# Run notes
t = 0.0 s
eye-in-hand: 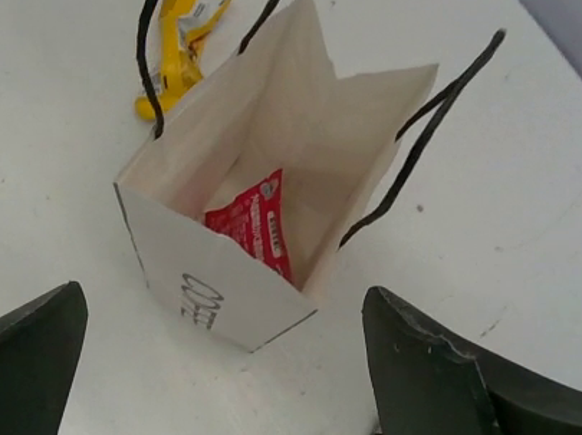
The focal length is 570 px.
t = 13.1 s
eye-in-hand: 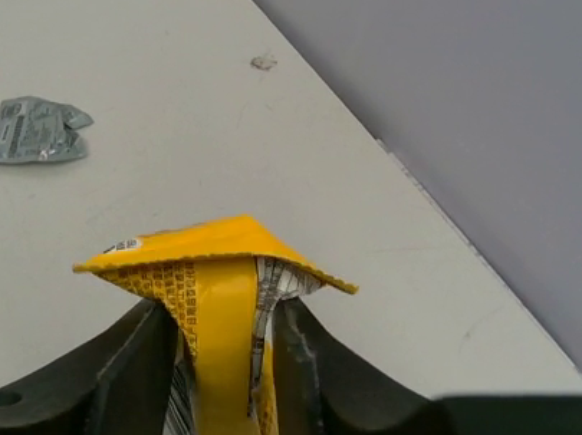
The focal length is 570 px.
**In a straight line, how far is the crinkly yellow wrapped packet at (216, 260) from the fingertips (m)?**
0.027

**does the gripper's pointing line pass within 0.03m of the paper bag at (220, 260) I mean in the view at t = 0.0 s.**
No.

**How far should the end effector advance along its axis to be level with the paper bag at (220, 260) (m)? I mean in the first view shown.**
0.066

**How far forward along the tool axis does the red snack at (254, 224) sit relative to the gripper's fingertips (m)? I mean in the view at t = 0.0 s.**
0.171

